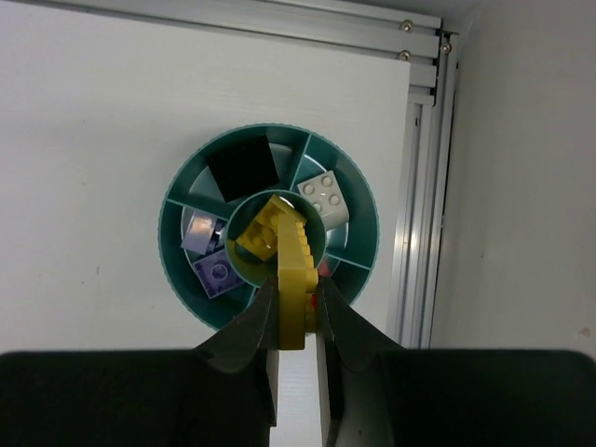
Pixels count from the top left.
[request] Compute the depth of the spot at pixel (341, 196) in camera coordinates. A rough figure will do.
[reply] 30 cm
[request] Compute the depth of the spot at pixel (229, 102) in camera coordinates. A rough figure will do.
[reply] 32 cm
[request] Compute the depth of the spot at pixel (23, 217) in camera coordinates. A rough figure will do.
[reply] 30 cm
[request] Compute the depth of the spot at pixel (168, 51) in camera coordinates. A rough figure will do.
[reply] 31 cm
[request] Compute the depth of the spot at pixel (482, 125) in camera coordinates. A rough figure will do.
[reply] 35 cm
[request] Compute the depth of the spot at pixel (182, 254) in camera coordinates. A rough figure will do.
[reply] 28 cm
